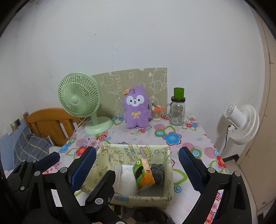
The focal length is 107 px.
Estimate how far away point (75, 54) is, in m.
0.49
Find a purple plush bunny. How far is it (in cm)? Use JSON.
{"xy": [136, 108], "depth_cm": 51.5}
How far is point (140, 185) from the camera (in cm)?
21.2
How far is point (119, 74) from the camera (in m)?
0.55
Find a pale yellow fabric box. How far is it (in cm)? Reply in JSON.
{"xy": [103, 155], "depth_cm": 28.9}
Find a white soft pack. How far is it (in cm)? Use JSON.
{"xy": [127, 176], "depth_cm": 27.0}
